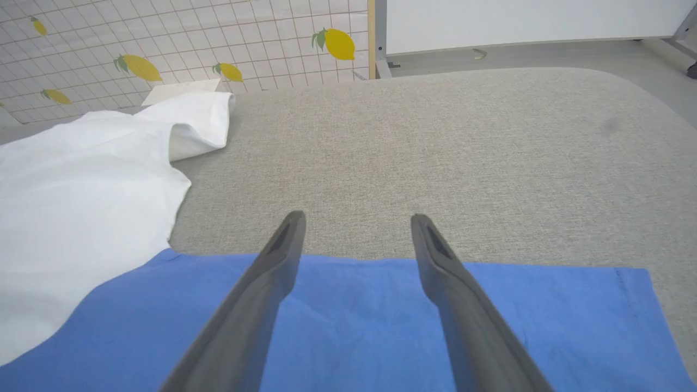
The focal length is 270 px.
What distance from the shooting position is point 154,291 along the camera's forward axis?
17.1cm

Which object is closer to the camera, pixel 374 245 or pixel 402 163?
pixel 374 245

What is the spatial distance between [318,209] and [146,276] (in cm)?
12.7

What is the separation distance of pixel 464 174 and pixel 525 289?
0.326 feet

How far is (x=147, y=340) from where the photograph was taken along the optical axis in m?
0.15

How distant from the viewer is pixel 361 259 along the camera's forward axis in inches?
7.33

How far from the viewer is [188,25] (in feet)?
2.30

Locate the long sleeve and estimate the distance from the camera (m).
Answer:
(354,327), 0.158 m

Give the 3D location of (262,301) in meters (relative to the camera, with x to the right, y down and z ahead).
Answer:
(-0.023, 0.029, 0.072)

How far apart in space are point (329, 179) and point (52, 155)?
237mm

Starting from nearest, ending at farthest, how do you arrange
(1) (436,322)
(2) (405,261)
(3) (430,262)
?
(3) (430,262)
(1) (436,322)
(2) (405,261)

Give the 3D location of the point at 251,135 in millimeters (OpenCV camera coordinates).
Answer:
(-101, -62, 281)

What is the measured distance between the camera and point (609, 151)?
0.804 feet

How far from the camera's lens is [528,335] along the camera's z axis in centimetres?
15.0

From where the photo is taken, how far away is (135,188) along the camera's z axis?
0.23 meters

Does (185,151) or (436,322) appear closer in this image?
(436,322)

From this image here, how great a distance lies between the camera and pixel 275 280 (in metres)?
0.08

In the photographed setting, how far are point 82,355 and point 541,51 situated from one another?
4.594 feet
